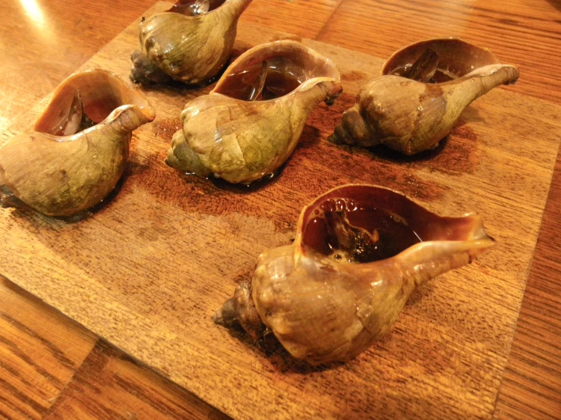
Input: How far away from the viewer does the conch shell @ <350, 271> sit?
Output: Relative to the camera, the conch shell @ <350, 271> sits at a depth of 23.9 cm.
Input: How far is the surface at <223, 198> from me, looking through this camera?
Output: Relative to the camera, the surface at <223, 198> sits at a depth of 31.1 cm.
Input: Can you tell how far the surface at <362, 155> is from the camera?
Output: The surface at <362, 155> sits 32.5 cm from the camera.
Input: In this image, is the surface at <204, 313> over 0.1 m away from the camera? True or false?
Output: True.
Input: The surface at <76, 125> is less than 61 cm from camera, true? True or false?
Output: True.
